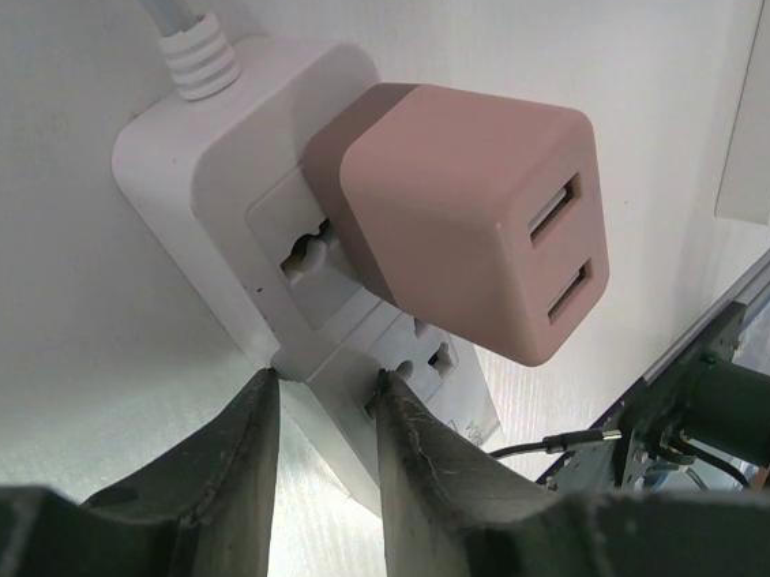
(1) How far away is the white power strip at x=207, y=154 from the hand's fingertips? [centimetres] Leave out the unit.
Solution: 7
(2) Which side would I find the plug at x=451, y=172 on relative to my fingers, left or right?
Solution: right
